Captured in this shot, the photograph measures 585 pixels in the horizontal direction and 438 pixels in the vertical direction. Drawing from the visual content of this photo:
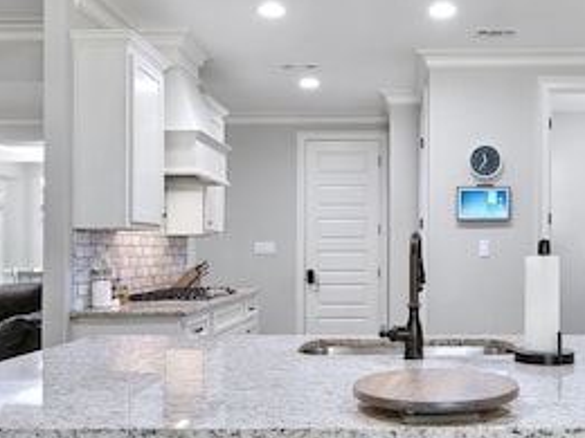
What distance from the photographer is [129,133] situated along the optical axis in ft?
12.9

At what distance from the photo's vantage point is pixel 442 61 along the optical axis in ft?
15.8

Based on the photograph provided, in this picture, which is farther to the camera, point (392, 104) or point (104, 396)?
point (392, 104)

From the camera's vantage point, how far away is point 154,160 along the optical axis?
4.35 metres

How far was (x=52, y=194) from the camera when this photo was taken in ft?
12.6

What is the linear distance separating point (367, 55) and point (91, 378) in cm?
372

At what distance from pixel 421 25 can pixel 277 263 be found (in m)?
3.44

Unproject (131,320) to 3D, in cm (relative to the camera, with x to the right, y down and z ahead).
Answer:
(-80, 53, 380)

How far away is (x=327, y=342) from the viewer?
7.67 feet

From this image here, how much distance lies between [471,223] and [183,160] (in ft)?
6.41

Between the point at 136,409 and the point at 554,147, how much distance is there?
6241 mm

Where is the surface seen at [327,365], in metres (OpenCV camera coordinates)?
(0.10, 0.38, 1.85)

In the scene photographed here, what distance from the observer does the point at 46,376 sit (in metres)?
1.81

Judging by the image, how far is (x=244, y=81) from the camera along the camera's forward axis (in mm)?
5980

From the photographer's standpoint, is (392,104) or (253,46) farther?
(392,104)

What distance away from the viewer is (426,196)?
16.2 ft

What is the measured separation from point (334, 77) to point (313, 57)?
24.1 inches

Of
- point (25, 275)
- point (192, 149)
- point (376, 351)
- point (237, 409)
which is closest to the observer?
point (237, 409)

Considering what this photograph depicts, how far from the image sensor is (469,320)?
189 inches

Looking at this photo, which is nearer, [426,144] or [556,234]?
[426,144]

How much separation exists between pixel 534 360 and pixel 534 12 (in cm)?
272

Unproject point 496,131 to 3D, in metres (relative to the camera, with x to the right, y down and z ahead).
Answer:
(1.39, -0.60, 4.76)

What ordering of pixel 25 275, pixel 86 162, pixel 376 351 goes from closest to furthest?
pixel 376 351 < pixel 86 162 < pixel 25 275
